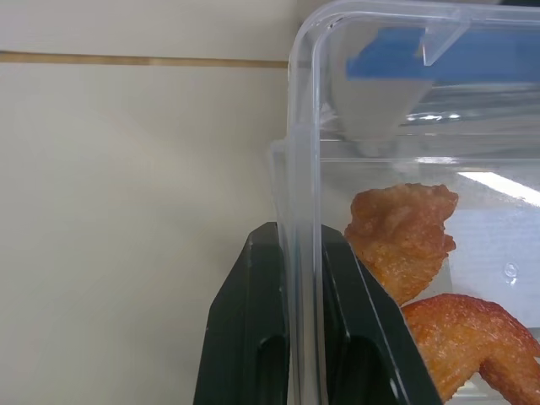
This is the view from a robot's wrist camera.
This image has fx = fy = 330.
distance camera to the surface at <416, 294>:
104 millimetres.
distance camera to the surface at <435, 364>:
92 millimetres.
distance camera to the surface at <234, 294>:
65 millimetres.
